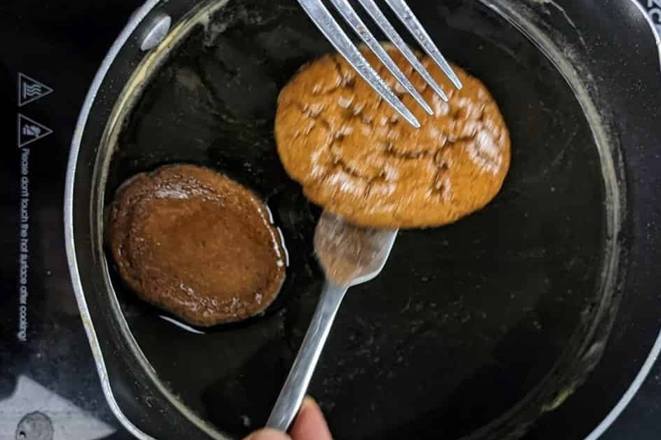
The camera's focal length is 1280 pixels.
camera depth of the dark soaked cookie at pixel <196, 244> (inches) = 19
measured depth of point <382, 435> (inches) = 20
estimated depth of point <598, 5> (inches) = 19
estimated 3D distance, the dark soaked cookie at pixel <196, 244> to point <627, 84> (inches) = 7
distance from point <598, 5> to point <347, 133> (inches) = 4
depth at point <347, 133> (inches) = 19
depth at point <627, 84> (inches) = 19
